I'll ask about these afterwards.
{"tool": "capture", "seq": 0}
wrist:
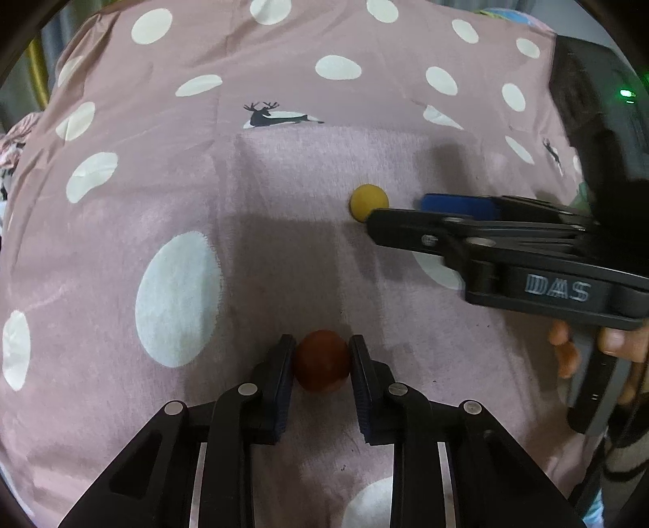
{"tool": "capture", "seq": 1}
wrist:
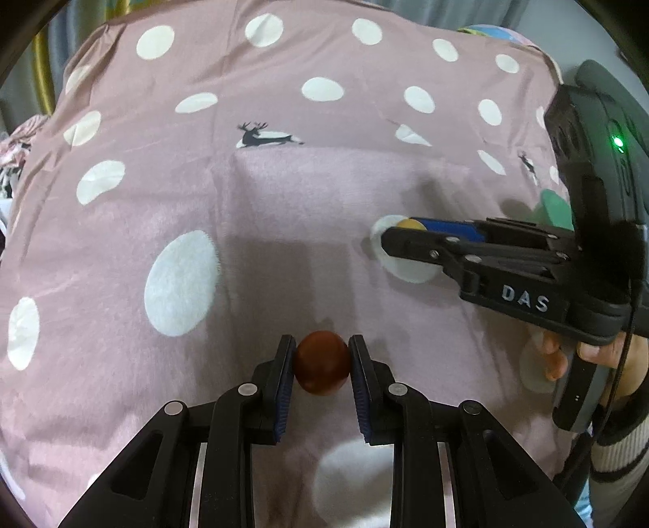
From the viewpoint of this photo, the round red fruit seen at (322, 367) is 10.4 cm away.
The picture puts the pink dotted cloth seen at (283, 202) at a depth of 20.0 cm.
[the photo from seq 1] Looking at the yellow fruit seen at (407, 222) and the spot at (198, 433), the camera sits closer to the spot at (198, 433).
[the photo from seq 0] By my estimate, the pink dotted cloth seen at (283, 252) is 14.5 cm from the camera.
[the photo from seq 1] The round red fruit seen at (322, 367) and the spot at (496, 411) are 16.8 cm apart.
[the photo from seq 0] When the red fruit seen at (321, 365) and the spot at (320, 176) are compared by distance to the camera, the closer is the red fruit seen at (321, 365).
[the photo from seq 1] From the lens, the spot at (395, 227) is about 14.9 cm away.
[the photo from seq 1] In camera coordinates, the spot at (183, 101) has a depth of 27.5 cm.
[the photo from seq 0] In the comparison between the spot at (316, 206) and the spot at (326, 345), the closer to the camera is the spot at (326, 345).
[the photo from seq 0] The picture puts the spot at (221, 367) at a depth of 9.4 cm.
